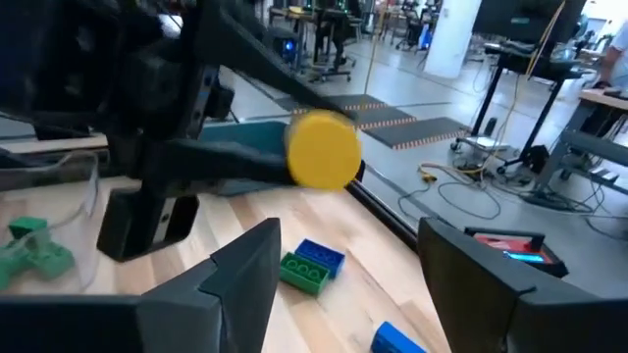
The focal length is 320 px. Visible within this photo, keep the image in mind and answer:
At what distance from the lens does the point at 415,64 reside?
6.077 meters

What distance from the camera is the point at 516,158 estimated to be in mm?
3204

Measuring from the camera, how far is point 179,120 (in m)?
0.159

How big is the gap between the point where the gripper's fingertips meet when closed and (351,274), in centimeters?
35.9

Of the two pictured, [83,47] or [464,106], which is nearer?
[83,47]

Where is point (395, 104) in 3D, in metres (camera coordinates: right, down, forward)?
(1.127, -1.071, 4.577)

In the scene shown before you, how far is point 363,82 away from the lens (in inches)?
208.59

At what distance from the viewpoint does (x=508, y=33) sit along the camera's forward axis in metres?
2.766

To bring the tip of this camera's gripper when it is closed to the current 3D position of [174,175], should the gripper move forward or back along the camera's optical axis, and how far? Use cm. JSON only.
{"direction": "forward", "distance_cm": 4.0}

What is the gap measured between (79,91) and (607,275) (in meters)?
2.748

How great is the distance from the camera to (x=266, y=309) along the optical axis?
0.087 metres

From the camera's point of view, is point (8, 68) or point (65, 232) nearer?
point (8, 68)

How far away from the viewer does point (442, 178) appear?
281.4cm

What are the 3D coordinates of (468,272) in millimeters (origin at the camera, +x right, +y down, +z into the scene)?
(36, 22, 74)

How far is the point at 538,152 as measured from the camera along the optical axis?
315.6 centimetres

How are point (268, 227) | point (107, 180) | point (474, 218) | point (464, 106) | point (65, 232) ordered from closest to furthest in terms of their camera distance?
point (268, 227) → point (65, 232) → point (107, 180) → point (474, 218) → point (464, 106)

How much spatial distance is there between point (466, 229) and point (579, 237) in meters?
1.676

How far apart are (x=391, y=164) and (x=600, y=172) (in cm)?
175.3

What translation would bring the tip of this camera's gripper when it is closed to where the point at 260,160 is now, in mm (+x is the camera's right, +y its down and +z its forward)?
(-38, -27, 42)

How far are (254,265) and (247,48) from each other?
0.103 m

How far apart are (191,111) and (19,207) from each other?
498 millimetres

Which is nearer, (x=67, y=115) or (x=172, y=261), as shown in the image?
(x=67, y=115)

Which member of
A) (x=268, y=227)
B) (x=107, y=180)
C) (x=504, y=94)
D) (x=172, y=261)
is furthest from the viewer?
(x=504, y=94)

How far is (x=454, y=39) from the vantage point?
5.487 m

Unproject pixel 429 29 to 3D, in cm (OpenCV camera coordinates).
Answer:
(210.8, -281.6, 597.1)

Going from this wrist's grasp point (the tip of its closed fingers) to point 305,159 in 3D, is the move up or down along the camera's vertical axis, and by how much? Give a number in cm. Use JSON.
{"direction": "up", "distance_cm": 2.7}

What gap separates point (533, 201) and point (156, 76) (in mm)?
3166
